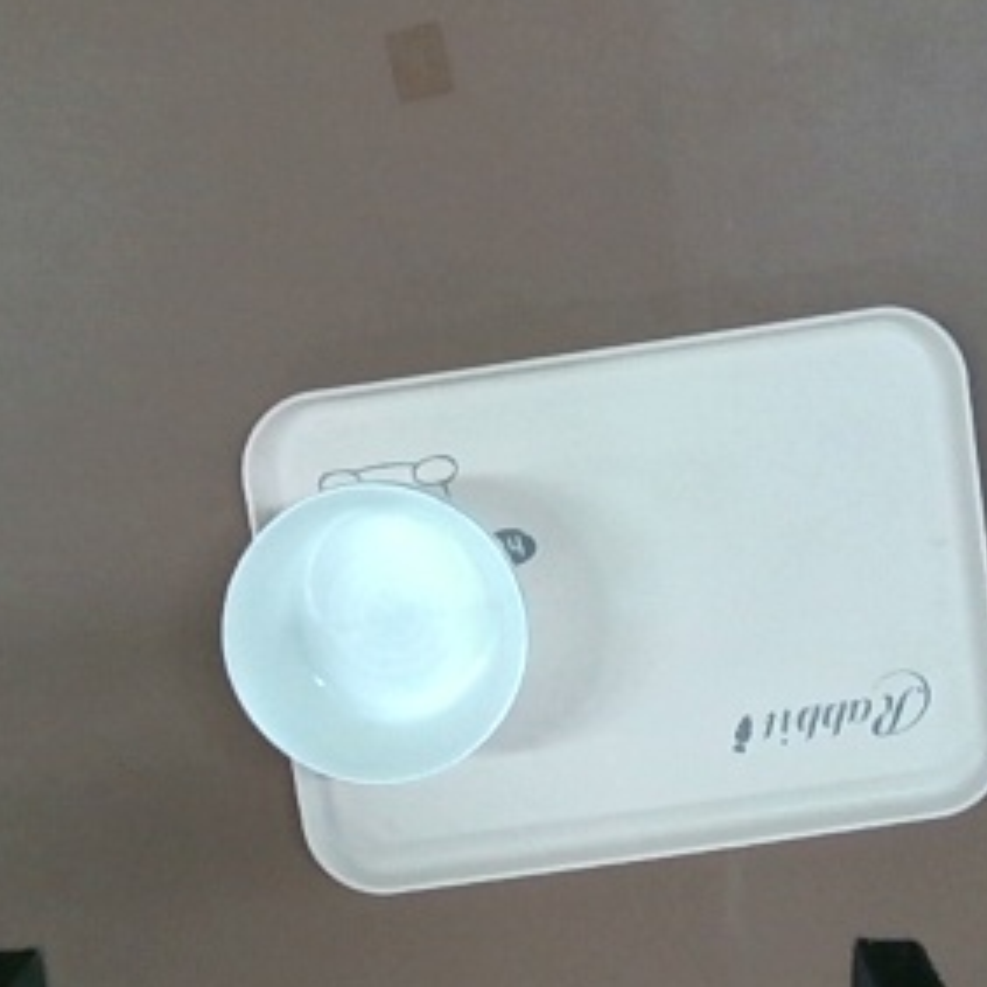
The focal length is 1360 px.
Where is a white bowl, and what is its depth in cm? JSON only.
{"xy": [372, 617], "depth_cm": 56.6}
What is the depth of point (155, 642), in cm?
58.6
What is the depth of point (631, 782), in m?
0.59
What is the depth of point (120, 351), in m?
0.57
